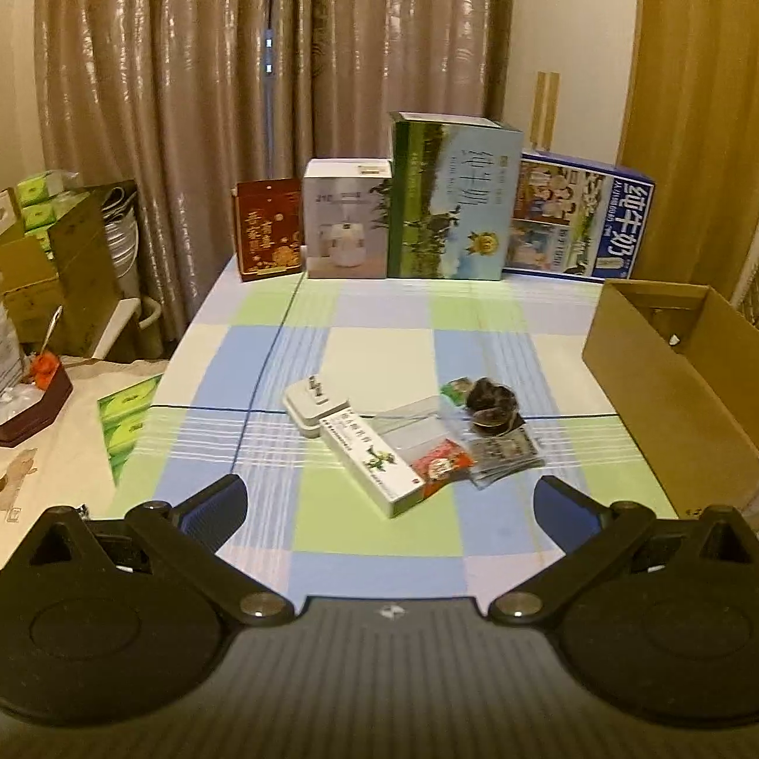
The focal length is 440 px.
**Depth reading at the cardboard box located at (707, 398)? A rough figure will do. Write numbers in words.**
thirty-four centimetres

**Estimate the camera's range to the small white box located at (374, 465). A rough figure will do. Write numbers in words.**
forty-one centimetres

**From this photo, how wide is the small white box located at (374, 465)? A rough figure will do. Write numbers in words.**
five centimetres

